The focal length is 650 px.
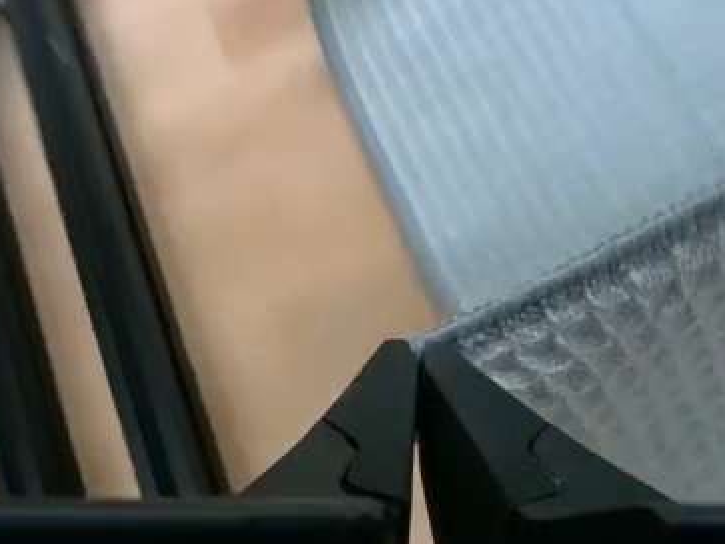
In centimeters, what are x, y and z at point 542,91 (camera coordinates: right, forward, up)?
(5.8, 20.8, 5.9)

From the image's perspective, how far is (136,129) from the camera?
0.809ft

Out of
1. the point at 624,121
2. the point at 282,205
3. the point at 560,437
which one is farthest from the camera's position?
the point at 282,205

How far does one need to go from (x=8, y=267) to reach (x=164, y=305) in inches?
2.72

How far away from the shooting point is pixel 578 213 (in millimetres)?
201

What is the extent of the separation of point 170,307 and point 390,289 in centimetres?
8.0

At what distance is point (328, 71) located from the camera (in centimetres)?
22.8

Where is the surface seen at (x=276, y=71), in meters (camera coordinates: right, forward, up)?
(-0.031, 0.233, 0.073)

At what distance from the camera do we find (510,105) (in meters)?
0.21

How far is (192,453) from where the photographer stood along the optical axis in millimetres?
222

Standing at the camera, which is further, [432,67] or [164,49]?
[164,49]

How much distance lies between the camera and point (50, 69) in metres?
0.24

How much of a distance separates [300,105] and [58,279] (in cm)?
11.4

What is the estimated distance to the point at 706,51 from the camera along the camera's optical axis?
0.20 metres

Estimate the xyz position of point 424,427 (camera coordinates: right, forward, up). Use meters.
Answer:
(0.009, 0.091, -0.022)

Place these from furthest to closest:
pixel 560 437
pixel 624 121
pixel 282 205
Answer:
1. pixel 282 205
2. pixel 624 121
3. pixel 560 437

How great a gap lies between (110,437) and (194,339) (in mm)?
48

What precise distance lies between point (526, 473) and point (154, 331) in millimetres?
186

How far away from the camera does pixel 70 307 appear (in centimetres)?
24.5

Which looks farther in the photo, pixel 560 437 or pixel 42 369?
pixel 42 369

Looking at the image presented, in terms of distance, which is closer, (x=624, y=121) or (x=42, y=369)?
(x=624, y=121)

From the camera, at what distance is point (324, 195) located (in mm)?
223

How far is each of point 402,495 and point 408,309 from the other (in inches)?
5.92
